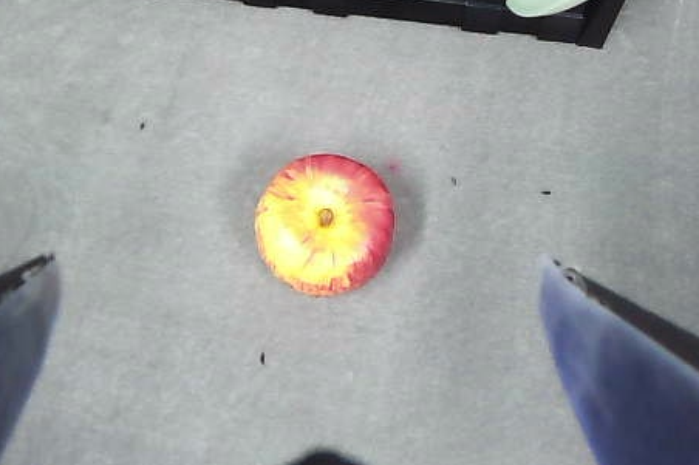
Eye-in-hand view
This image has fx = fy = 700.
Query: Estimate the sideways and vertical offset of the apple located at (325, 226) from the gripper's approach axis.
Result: Shift 0.5cm to the right and 9.0cm down.
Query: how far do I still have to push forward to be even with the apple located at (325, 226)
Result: I'd say 18.6cm.
